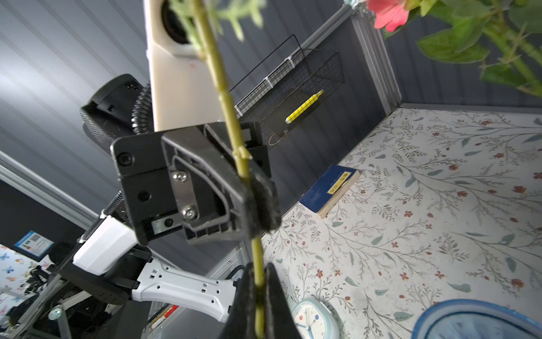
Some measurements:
**Question:** I want to know how far the blue book is from the camera.
**Answer:** 62.4 centimetres

**Question:** How long is the blue book please?
**Answer:** 18.6 centimetres

